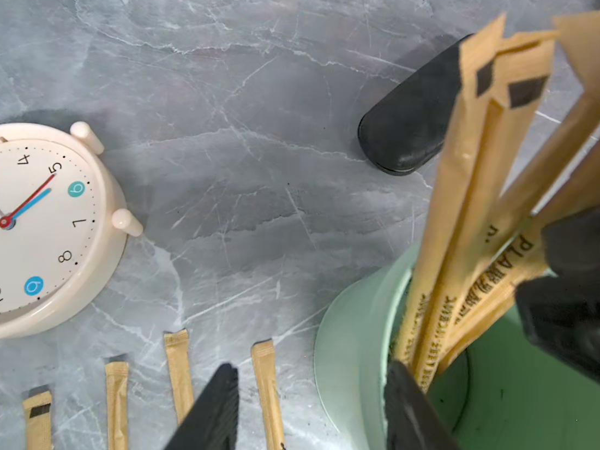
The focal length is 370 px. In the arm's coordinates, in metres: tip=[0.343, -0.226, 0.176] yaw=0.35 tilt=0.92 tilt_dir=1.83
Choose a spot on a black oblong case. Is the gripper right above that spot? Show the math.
Black oblong case: at (412, 115)
Going straight down, the gripper lands at: (289, 366)
Error right in the picture ≈ 0.087 m
Error up in the picture ≈ 0.161 m
Picture right, in the arm's axes = (cos(yaw), sin(yaw)) = (cos(0.35), sin(0.35)) = (0.939, 0.343)
Picture up, in the arm's axes = (-sin(yaw), cos(yaw)) = (-0.343, 0.939)
Move = error right · picture right + error up · picture up = 0.087 · (0.939, 0.343) + 0.161 · (-0.343, 0.939) = (0.026, 0.181) m
Target = tip + move = (0.343, -0.226) + (0.026, 0.181) = (0.369, -0.045) m
Length of the move = √(0.026² + 0.181²) = 0.183 m
Lined up (within 0.02 m)? 0.183 ≥ 0.02, so no
